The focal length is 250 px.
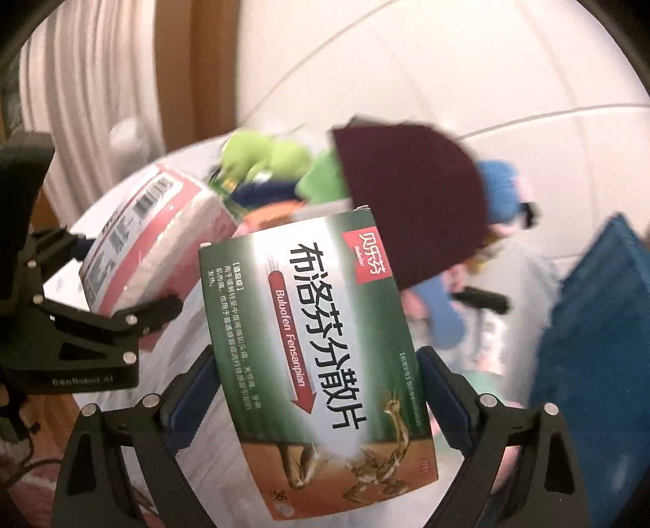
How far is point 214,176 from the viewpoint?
1.510ft

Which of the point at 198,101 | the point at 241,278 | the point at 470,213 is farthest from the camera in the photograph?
the point at 198,101

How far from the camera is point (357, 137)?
0.874 feet

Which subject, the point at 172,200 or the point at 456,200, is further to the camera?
the point at 456,200

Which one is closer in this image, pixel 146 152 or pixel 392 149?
pixel 392 149

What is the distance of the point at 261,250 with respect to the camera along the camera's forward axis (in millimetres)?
97

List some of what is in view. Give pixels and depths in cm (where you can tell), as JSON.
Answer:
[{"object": "green medicine box", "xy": [321, 349], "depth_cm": 8.8}, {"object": "blue plush", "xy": [443, 313], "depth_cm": 30.4}, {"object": "blue bin", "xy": [597, 325]}]

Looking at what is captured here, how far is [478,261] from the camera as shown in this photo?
424mm

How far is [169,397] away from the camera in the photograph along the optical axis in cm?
6.4

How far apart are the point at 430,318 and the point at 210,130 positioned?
944 millimetres

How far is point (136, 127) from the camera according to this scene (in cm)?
93.8

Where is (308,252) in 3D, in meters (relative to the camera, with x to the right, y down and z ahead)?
(-0.005, -0.009, 0.097)

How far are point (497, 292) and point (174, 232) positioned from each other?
537 mm

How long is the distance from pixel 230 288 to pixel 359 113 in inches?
27.90

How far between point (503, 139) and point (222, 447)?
810 millimetres

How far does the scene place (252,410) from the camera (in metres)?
0.081

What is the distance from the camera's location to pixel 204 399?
78mm

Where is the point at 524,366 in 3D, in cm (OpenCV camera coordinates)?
(36.5, 16.1, 31.4)
